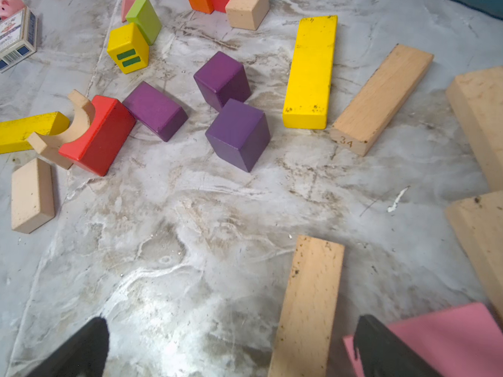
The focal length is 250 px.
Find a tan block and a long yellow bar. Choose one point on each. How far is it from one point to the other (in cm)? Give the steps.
Tan block: pixel (307, 313), depth ≈ 12.4 cm
Long yellow bar: pixel (309, 74), depth ≈ 18.1 cm
Gap in the image plane ≈ 13.4 cm
Depth gap = 18.1 - 12.4 = 5.7 cm
Distance = √(gap in the image plane² + depth gap²) = √(13.4² + 5.7²) = 14.6 cm
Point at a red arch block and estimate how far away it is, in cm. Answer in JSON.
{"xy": [100, 136], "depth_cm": 20.7}
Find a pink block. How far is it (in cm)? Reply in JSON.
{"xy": [448, 347], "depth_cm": 10.5}
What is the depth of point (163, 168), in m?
0.204
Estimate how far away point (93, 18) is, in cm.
33.7
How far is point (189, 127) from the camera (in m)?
0.214
